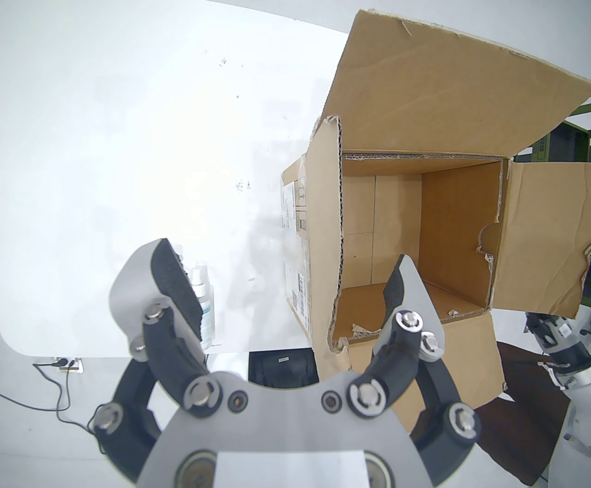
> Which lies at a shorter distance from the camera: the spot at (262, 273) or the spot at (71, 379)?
the spot at (262, 273)
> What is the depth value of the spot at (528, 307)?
Somewhere near 32.2 cm.
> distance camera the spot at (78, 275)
Close to 34.2 cm.
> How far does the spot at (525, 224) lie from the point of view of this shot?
31.4 cm or so.
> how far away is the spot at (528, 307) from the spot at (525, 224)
roughly 13.3 cm
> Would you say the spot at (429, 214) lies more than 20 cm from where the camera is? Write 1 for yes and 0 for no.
1
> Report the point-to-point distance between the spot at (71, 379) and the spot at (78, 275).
~102.3 cm
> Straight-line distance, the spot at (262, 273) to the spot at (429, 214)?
Approximately 36.7 cm.
